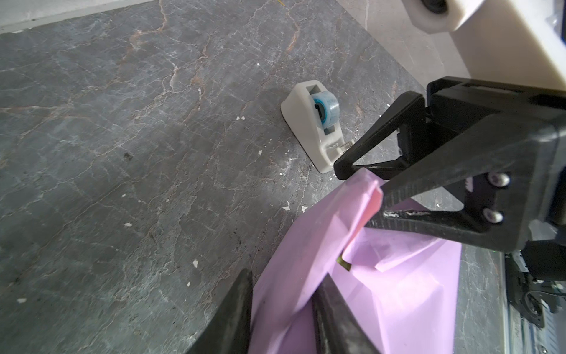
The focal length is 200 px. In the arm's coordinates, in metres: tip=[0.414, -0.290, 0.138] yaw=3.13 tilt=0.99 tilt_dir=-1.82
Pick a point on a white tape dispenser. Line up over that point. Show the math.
White tape dispenser: pixel (312, 122)
Spot straight below the gripper: (280, 282)
Offset right in the picture ≈ 0.074 m
Offset up in the picture ≈ 0.172 m
Picture right, in the arm's axes = (cos(yaw), sin(yaw)) = (cos(3.13), sin(3.13)) = (-1.000, 0.012)
Picture up, in the arm's axes = (-sin(yaw), cos(yaw)) = (-0.012, -1.000)
Move = offset right × picture right + offset up × picture up = 0.074 × (-1.000, 0.012) + 0.172 × (-0.012, -1.000) = (-0.076, -0.171) m
Goal = tip + move = (0.414, -0.290) + (-0.076, -0.171) = (0.338, -0.461) m
Length of the move = √((-0.076)² + (-0.171)²) = 0.187 m
Lined up before moving (within 0.02 m)? 0.187 ≥ 0.02, so no
